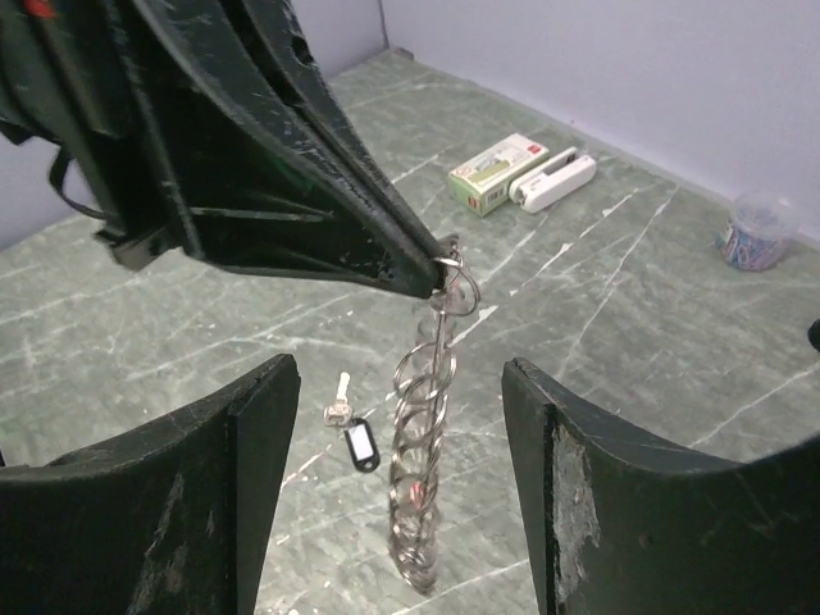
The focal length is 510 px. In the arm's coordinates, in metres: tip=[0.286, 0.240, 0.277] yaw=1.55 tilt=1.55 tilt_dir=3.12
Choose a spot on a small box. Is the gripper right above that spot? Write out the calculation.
Small box: pixel (479, 182)
Going straight down, the gripper lands at: (417, 397)
Error right in the image ≈ 0.044 m
Error up in the image ≈ 0.370 m
Image right, in the arm's axes = (cos(yaw), sin(yaw)) = (cos(1.55), sin(1.55)) = (0.021, 1.000)
Image up, in the arm's axes = (-sin(yaw), cos(yaw)) = (-1.000, 0.021)
Move = error right × image right + error up × image up = 0.044 × (0.021, 1.000) + 0.370 × (-1.000, 0.021) = (-0.369, 0.052) m
Target = tip + move = (0.286, 0.240) + (-0.369, 0.052) = (-0.083, 0.292) m
Length of the move = √((-0.369)² + 0.052²) = 0.373 m
Lined up (within 0.02 m)? 0.373 ≥ 0.02, so no
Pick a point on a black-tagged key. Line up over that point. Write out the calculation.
Black-tagged key: pixel (360, 438)
Going straight down, the gripper lands at: (417, 397)
Error right in the image ≈ -0.076 m
Error up in the image ≈ 0.093 m (measured in the arm's xy plane; from this camera angle, the point appears below the landing spot)
Image right, in the arm's axes = (cos(yaw), sin(yaw)) = (cos(1.55), sin(1.55)) = (0.021, 1.000)
Image up, in the arm's axes = (-sin(yaw), cos(yaw)) = (-1.000, 0.021)
Move = error right × image right + error up × image up = -0.076 × (0.021, 1.000) + 0.093 × (-1.000, 0.021) = (-0.095, -0.074) m
Target = tip + move = (0.286, 0.240) + (-0.095, -0.074) = (0.191, 0.166) m
Length of the move = √((-0.095)² + (-0.074)²) = 0.120 m
Already lined up (within 0.02 m)? 0.120 ≥ 0.02, so no
